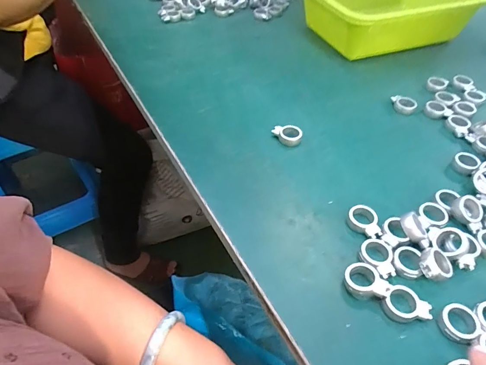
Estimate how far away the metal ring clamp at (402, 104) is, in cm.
44.2
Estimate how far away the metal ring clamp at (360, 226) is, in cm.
31.1
